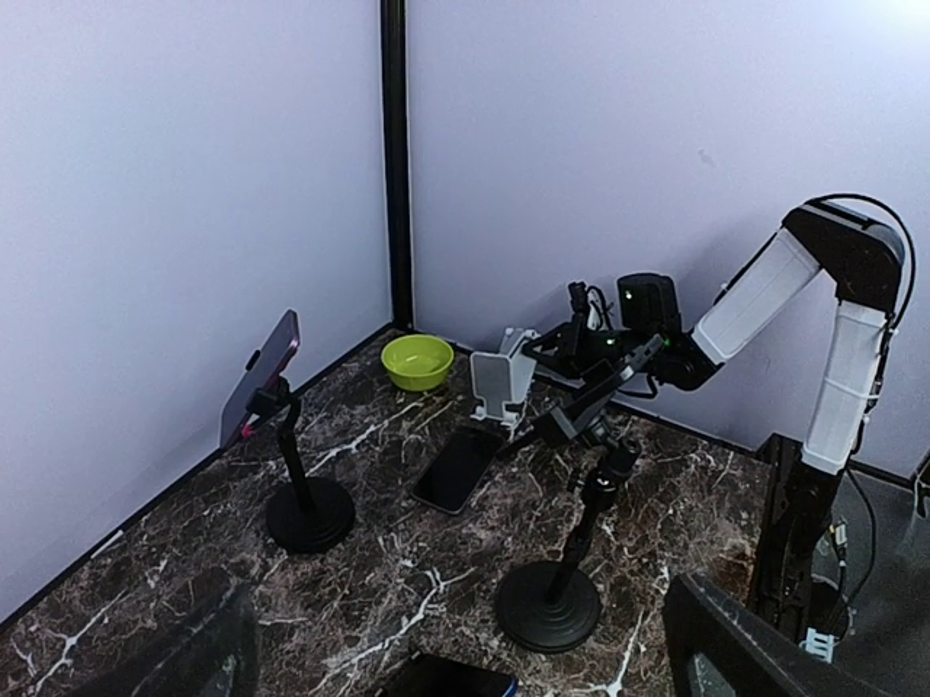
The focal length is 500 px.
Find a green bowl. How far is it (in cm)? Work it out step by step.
Location: (417, 359)
Edges: (382, 363), (451, 363)
Span in the image = 451 − 382 = 69 px
True span ≈ 10.9 cm
Distance from the camera = focal length × true span / span in the image = 500 × 10.9 / 69 = 79.0 cm
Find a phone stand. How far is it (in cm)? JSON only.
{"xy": [311, 511], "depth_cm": 56.7}
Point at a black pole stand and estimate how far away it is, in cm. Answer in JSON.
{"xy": [547, 606], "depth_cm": 46.7}
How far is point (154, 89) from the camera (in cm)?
44.3
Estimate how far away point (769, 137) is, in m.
0.508
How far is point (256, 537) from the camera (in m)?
0.550
